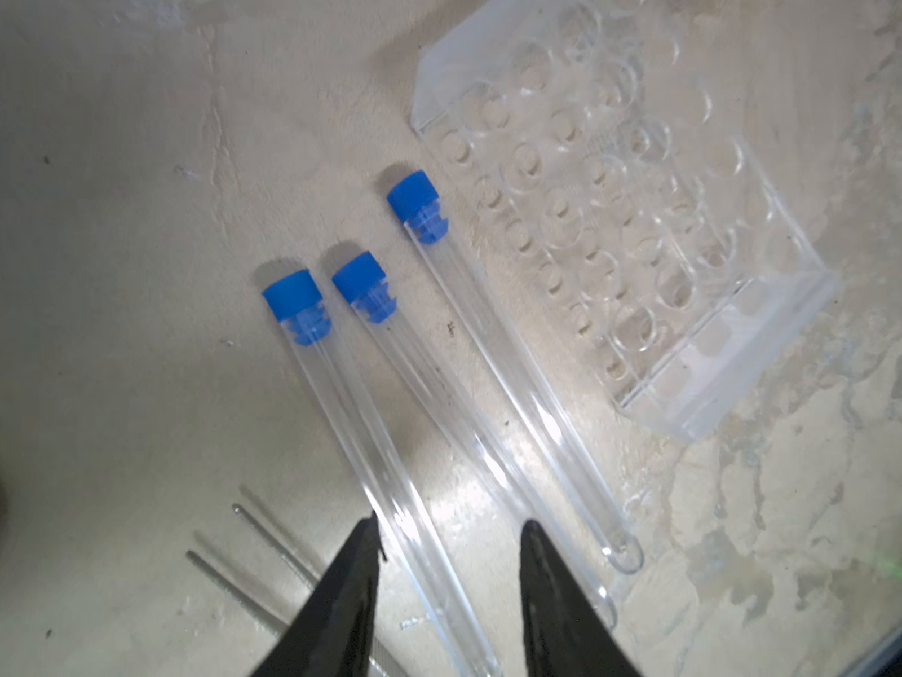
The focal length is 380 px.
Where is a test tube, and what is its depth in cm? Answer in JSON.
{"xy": [293, 297], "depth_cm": 12.0}
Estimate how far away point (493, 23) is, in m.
0.14
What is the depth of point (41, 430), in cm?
11.9
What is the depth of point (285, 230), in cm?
13.0
